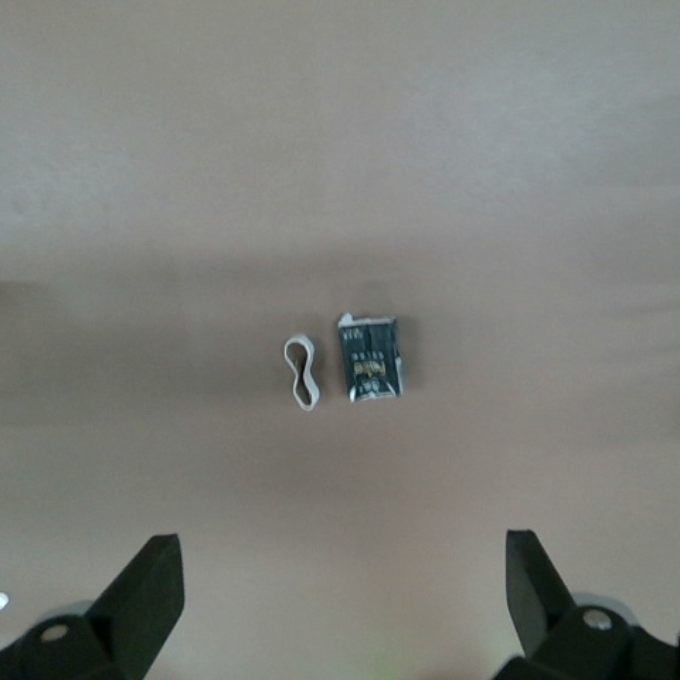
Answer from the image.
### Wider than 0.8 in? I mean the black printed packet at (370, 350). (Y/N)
Y

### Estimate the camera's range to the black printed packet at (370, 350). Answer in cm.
Roughly 49.5 cm

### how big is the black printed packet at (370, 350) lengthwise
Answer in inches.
Roughly 3.0 in

